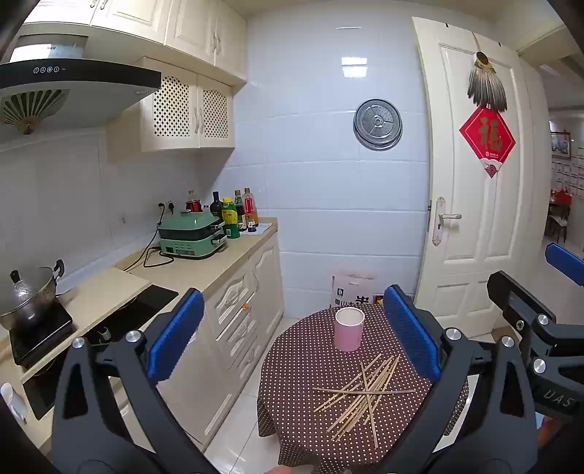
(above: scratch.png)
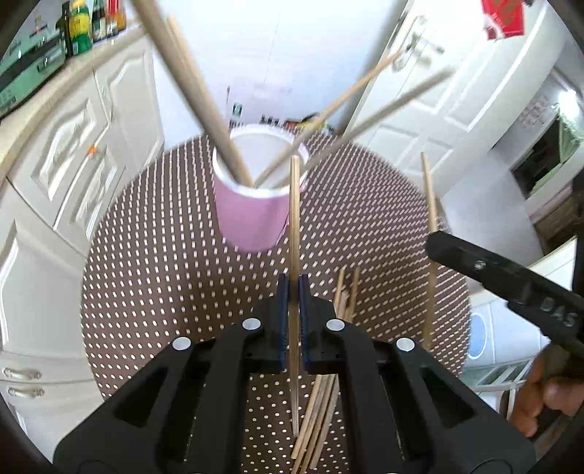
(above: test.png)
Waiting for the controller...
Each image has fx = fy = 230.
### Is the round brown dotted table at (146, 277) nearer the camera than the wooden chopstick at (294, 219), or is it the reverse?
the wooden chopstick

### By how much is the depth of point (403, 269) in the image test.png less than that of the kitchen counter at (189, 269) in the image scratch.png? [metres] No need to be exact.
0.56 metres

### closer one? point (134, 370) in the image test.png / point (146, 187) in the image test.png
point (134, 370) in the image test.png

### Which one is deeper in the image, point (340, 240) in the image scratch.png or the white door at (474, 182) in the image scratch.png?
point (340, 240) in the image scratch.png

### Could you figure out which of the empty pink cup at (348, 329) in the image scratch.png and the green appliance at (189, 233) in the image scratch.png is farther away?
the green appliance

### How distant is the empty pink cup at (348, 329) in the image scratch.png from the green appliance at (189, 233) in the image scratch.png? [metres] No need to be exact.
0.76 metres

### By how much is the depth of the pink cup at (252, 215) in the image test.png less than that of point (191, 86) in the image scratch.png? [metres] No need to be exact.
0.67 metres

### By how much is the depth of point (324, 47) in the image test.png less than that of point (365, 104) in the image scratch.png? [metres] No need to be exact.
0.43 metres

